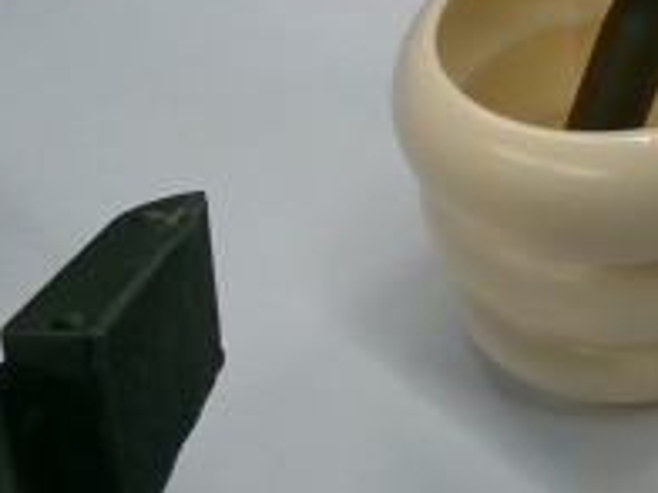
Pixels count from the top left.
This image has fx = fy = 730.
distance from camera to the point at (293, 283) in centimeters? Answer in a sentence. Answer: The z-distance from the camera to the point at (293, 283) is 26.5 centimetres.
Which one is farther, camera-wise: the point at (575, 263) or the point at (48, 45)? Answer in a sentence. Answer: Out of the point at (575, 263) and the point at (48, 45), the one further from the camera is the point at (48, 45).
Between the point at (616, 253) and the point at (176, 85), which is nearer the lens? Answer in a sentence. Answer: Between the point at (176, 85) and the point at (616, 253), the one that comes first in depth is the point at (616, 253).
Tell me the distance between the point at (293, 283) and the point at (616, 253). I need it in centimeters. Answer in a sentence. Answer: The straight-line distance between the point at (293, 283) and the point at (616, 253) is 14.1 centimetres.
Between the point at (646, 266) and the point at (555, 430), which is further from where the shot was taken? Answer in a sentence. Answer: Between the point at (555, 430) and the point at (646, 266), the one lying at greater depth is the point at (555, 430).
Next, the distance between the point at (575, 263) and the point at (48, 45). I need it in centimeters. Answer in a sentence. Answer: The point at (575, 263) and the point at (48, 45) sit about 36.2 centimetres from each other.
